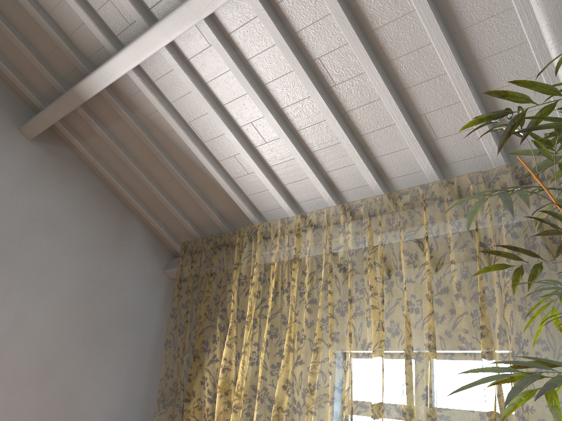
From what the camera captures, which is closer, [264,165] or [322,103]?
[322,103]

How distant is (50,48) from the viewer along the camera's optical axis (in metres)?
3.95

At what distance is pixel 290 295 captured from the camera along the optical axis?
13595 mm

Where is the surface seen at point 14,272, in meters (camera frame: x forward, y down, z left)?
(4.23, 0.54, 2.32)

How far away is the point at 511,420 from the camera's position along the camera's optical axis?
8.52 metres

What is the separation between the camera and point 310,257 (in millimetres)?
13148

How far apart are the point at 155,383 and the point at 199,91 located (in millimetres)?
3115

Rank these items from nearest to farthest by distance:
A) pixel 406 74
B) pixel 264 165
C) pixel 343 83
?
pixel 406 74 → pixel 343 83 → pixel 264 165

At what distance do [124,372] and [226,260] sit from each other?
9.89 m

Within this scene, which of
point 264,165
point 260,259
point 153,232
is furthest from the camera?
point 260,259

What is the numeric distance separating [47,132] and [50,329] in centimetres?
186

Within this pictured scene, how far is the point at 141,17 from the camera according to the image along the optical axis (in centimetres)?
329

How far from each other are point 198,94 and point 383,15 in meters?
1.48

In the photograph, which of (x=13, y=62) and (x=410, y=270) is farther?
(x=410, y=270)

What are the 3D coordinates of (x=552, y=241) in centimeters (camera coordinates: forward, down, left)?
(943, 60, -527)

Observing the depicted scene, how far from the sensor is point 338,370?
39.2 feet

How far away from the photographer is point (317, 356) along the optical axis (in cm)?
1945

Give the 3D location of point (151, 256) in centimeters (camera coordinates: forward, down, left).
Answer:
(528, 50, 140)

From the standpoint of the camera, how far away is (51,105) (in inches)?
158

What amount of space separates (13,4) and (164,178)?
5.95ft

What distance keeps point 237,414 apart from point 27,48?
1875 centimetres

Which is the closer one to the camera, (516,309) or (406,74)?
(406,74)

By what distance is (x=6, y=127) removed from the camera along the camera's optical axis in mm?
4414
